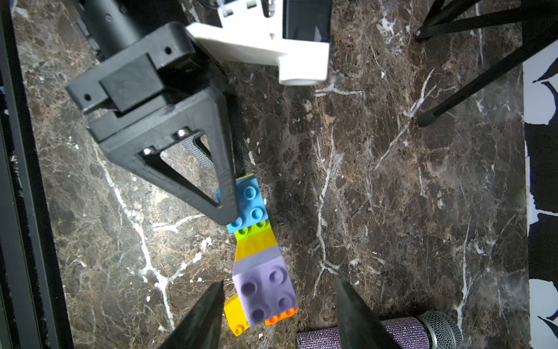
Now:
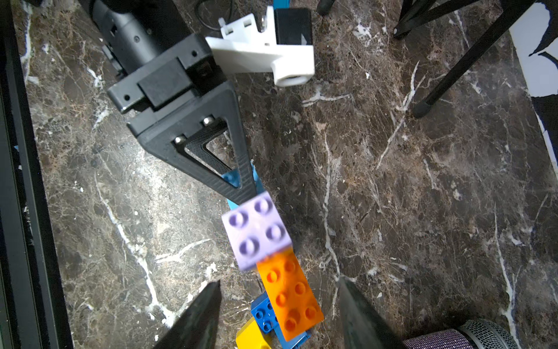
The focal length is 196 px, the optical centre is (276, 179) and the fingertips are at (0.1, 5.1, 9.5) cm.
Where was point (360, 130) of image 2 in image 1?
[366, 129]
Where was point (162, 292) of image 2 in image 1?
[156, 258]
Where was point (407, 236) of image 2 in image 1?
[390, 234]
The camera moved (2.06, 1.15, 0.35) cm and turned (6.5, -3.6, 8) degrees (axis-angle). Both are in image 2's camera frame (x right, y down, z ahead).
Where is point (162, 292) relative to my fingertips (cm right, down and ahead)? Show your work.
In image 1: (156, 258)
Lens distortion: small
With the camera's turn undone = (156, 258) rotated by (-6.5, 3.6, -8) degrees = (180, 298)
Shift in x = 180 − 162 = 18 px
Pixels from centre = 180 − 276 = -96 px
Depth = (focal length × move right − pixels from centre × move ahead) / shift = (196 × 2.06 − (-96) × 0.35) / 18 = (403.76 − (-33.6)) / 18 = 437.36 / 18 = 24.3 cm
Right of the camera ≈ -14.2 cm
Down from the camera ≈ 13.1 cm
Offset = (right, down, depth) − fingertips = (-14.2, 13.1, 24.3) − (0.1, 5.1, 9.5) = (-14.3, 8.0, 14.8) cm
Between the fingers? no
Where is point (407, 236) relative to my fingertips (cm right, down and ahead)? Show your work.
In image 1: (390, 234)
Lens distortion: small
With the camera's turn undone = (390, 234) rotated by (-6.5, 3.6, -8) degrees = (420, 243)
Shift in x = 420 − 407 = 13 px
Pixels from centre = 420 − 276 = 144 px
Depth = (focal length × move right − pixels from centre × move ahead) / shift = (196 × 2.06 − 144 × 0.35) / 13 = (403.76 − 50.4) / 13 = 353.36 / 13 = 27.2 cm
Right of the camera ≈ 18.2 cm
Down from the camera ≈ 7.4 cm
Offset = (right, down, depth) − fingertips = (18.2, 7.4, 27.2) − (0.1, 5.1, 9.5) = (18.1, 2.3, 17.7) cm
Between the fingers? no
